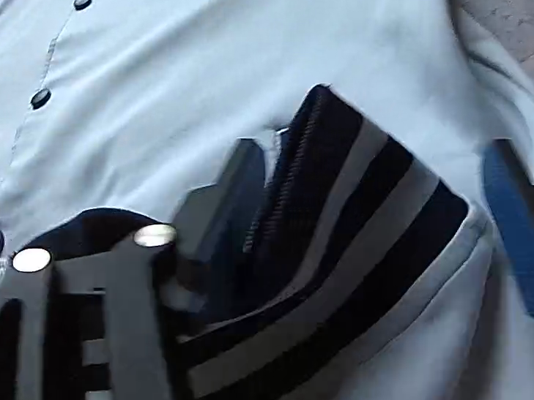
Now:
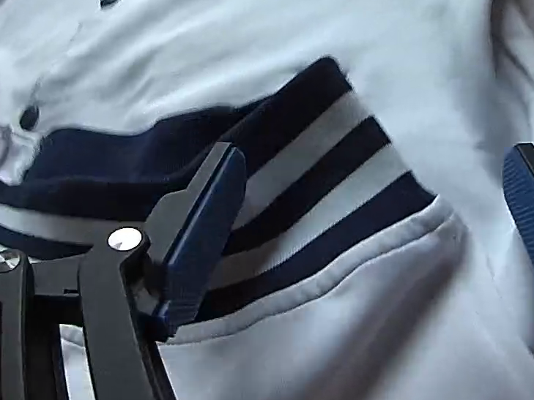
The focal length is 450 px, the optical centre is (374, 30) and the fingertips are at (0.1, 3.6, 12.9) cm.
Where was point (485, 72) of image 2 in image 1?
[464, 78]
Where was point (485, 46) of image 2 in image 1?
[456, 54]
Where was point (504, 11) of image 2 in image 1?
[459, 17]
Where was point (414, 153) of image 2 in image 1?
[435, 164]
